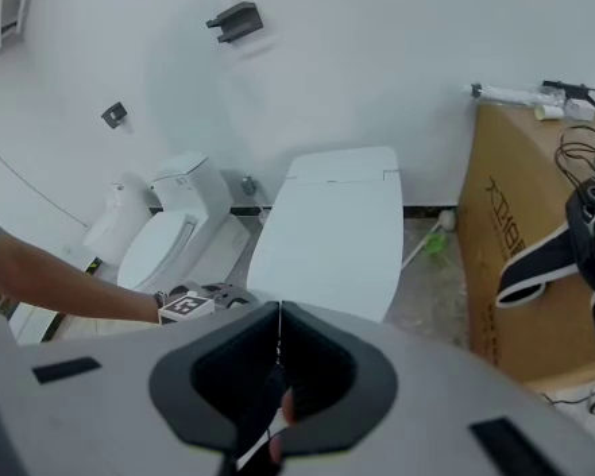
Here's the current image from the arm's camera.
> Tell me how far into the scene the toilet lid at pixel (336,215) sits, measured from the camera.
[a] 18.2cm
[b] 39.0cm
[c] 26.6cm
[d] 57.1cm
[d] 57.1cm
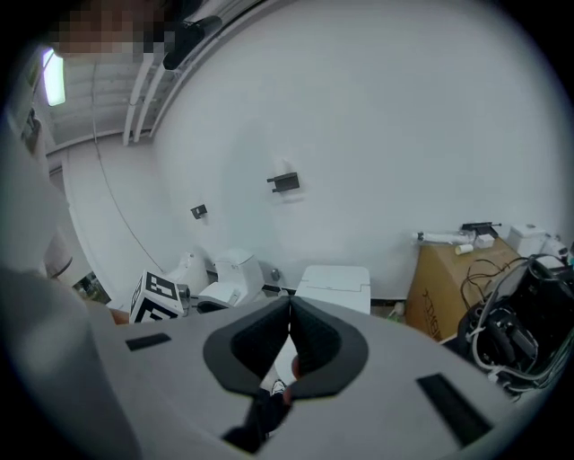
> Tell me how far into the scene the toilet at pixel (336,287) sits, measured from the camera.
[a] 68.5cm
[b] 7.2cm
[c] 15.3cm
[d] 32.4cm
[a] 68.5cm
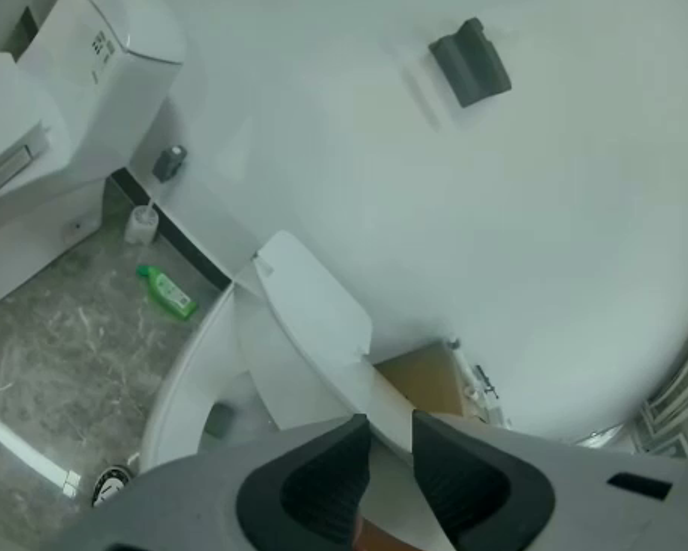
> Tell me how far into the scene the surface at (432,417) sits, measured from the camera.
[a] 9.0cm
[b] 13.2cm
[a] 9.0cm
